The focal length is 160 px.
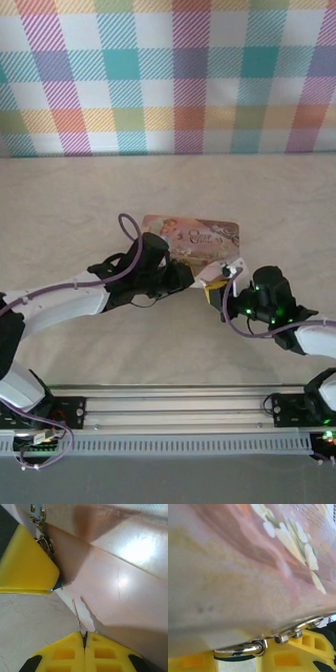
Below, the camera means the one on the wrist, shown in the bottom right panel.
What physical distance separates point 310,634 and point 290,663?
3.19 inches

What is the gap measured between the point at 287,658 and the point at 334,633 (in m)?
0.120

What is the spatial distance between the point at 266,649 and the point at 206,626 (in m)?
0.037

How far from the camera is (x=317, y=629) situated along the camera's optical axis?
151 millimetres

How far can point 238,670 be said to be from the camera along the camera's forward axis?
0.791 feet

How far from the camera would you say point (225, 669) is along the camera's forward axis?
8.67 inches

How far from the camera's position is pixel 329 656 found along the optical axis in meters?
0.135

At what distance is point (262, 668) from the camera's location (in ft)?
0.201

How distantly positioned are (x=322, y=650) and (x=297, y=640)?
23 millimetres

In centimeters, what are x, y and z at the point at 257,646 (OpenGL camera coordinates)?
(0.2, -2.6, -6.9)

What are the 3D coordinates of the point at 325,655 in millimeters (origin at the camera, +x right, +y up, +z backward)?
(59, -55, -134)

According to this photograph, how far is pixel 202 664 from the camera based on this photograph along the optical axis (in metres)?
0.063

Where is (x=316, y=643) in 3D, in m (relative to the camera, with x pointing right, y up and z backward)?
(0.056, -0.049, -0.143)

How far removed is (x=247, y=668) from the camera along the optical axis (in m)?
0.256

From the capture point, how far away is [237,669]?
23.8 cm

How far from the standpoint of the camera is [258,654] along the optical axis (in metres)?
0.071
